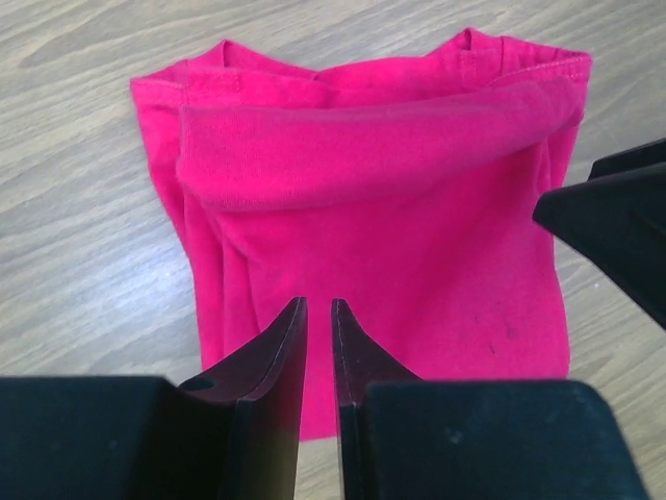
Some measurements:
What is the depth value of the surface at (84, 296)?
9.0 in
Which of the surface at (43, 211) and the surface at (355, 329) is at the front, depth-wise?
the surface at (355, 329)
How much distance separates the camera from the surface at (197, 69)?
7.2 in
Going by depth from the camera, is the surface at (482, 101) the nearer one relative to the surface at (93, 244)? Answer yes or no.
yes
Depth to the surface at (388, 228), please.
8.5 in
